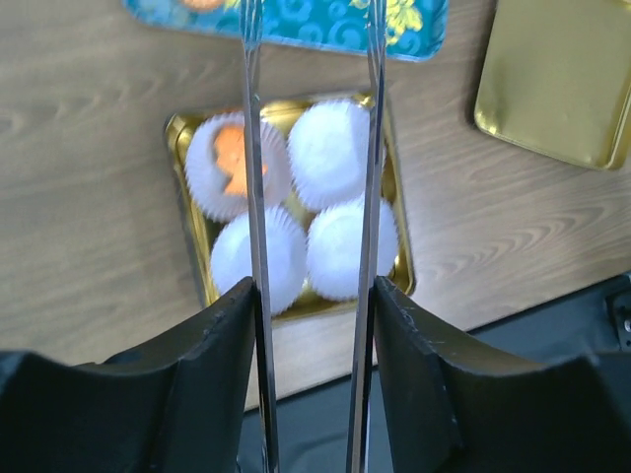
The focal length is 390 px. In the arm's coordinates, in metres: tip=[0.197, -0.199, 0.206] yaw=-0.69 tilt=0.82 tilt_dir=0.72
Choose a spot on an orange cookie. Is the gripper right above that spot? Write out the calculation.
Orange cookie: pixel (231, 137)
Spot straight below the gripper: (282, 246)
Gap right in the image ≈ -0.039 m
Gap up in the image ≈ 0.088 m
Image right, in the arm's axes = (cos(yaw), sin(yaw)) = (cos(-0.69), sin(-0.69)) = (0.771, -0.637)
Image up, in the arm's axes = (-sin(yaw), cos(yaw)) = (0.637, 0.771)
Move = gap right * image right + gap up * image up = -0.039 * (0.771, -0.637) + 0.088 * (0.637, 0.771) = (0.026, 0.093) m
Goal = tip + move = (0.197, -0.199) + (0.026, 0.093) = (0.223, -0.106) m
Length of the move = sqrt(0.026^2 + 0.093^2) = 0.097 m
Lined up (within 0.02 m)? 0.097 >= 0.02, so no
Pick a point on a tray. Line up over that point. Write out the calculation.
Tray: pixel (202, 231)
Spot straight below the gripper: (282, 246)
Gap right in the image ≈ -0.065 m
Gap up in the image ≈ 0.013 m
Image right, in the arm's axes = (cos(yaw), sin(yaw)) = (cos(-0.69), sin(-0.69)) = (0.771, -0.637)
Image up, in the arm's axes = (-sin(yaw), cos(yaw)) = (0.637, 0.771)
Move = gap right * image right + gap up * image up = -0.065 * (0.771, -0.637) + 0.013 * (0.637, 0.771) = (-0.042, 0.051) m
Goal = tip + move = (0.197, -0.199) + (-0.042, 0.051) = (0.155, -0.148) m
Length of the move = sqrt((-0.042)^2 + 0.051^2) = 0.066 m
Already lined up (within 0.02 m)? 0.066 >= 0.02, so no
